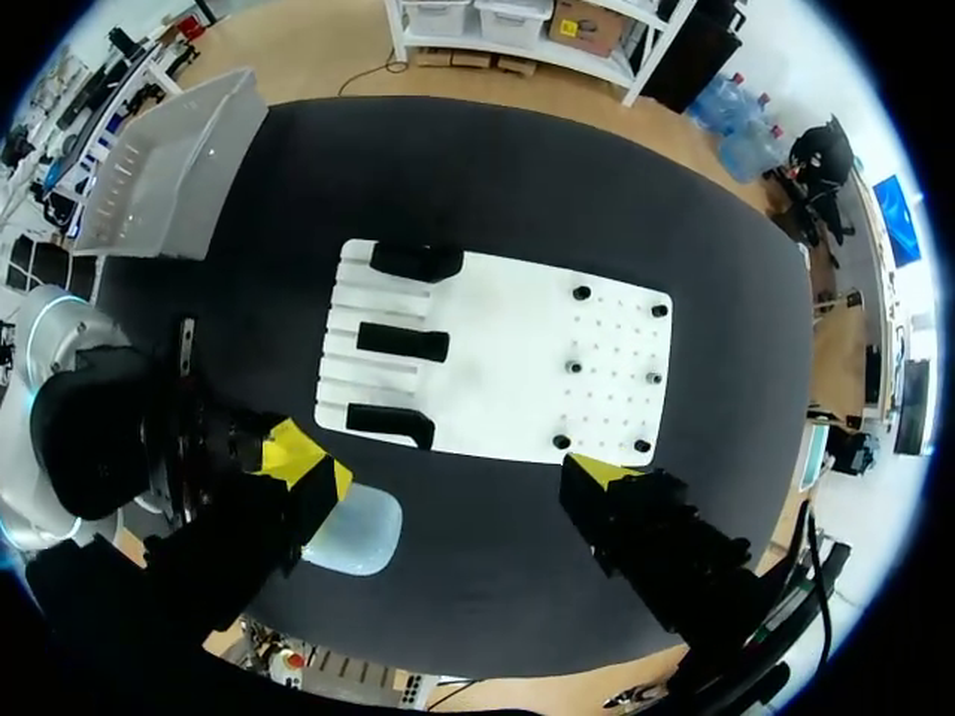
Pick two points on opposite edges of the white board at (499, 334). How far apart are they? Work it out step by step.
Actual span ≈ 15.7 cm
Opposite edges: (480, 456), (511, 260)
Span in the image = sqrt((511 - 480)^2 + (456 - 260)^2) = 198 px
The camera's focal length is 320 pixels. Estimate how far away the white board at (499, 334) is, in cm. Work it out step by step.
Depth = focal length * actual span / span in the image = 320 * 15.7 / 198 = 25.4 cm
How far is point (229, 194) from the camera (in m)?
0.253
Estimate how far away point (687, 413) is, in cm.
24.4
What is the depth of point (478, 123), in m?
0.258
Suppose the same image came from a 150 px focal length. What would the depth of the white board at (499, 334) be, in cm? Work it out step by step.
Depth = focal length * actual span / span in the image = 150 * 15.7 / 198 = 11.9 cm
